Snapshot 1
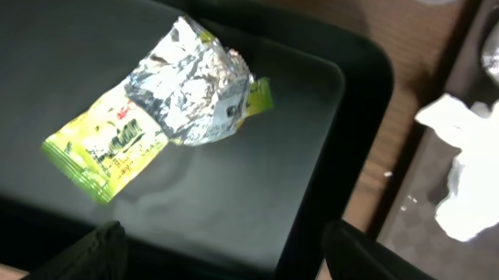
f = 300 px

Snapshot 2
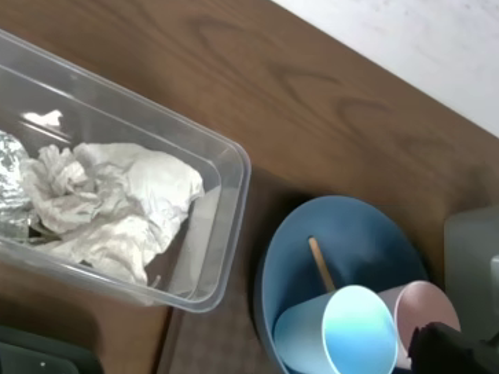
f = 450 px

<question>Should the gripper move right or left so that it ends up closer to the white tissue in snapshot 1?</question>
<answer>right</answer>
